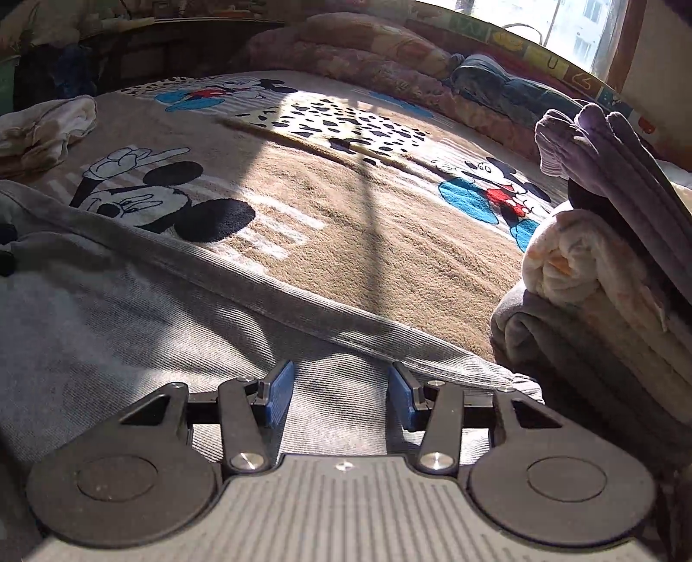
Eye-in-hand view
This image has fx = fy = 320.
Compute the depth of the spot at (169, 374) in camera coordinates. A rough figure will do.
It's 13 cm away.
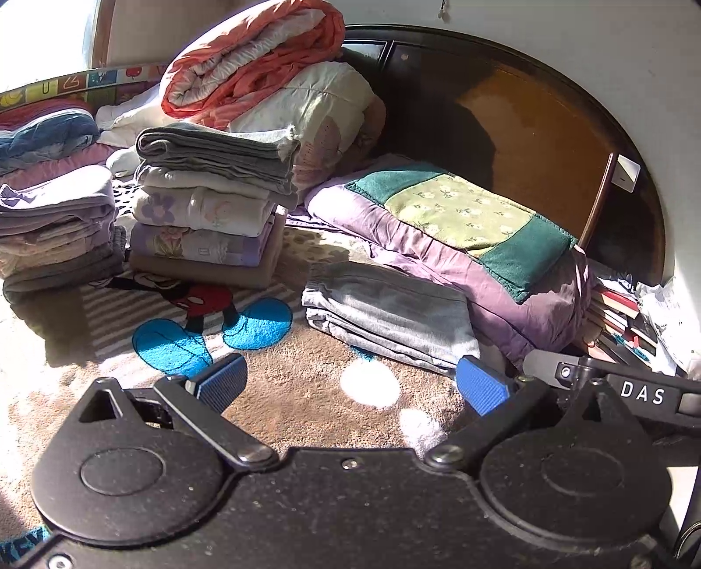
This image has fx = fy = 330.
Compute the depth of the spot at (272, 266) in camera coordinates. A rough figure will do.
It's 49 cm away.
